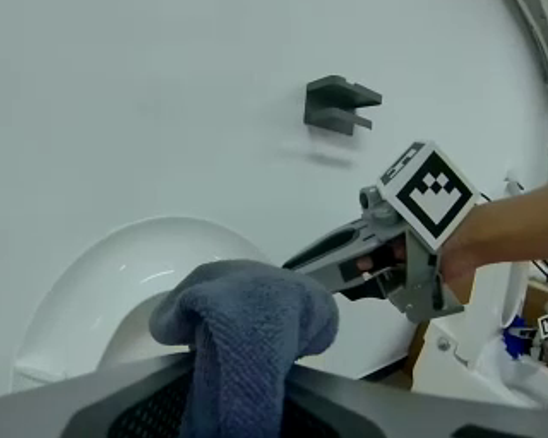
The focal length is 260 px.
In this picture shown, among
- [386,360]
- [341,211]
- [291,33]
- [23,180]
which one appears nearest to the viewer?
[23,180]

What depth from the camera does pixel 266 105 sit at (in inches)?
21.70

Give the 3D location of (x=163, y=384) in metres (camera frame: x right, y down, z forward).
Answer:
(-0.034, 0.054, 0.069)

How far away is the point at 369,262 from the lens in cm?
24.5

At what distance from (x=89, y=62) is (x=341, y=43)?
0.609 m

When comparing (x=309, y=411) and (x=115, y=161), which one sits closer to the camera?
(x=309, y=411)

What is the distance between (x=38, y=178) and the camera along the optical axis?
0.340m

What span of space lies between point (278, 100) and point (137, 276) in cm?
49.7

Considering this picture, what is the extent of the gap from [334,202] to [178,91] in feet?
1.566

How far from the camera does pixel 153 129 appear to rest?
0.437 metres

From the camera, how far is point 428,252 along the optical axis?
231mm

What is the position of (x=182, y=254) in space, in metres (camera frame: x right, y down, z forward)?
(-0.088, 0.034, 0.238)

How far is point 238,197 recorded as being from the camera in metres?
0.559

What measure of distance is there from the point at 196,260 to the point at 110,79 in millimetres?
390

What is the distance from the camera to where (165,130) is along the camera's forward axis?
44.9 centimetres

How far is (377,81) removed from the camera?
0.722m

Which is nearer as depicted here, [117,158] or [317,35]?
[117,158]

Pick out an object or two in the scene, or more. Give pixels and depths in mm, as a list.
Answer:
- cloth [244, 327]: 76 mm
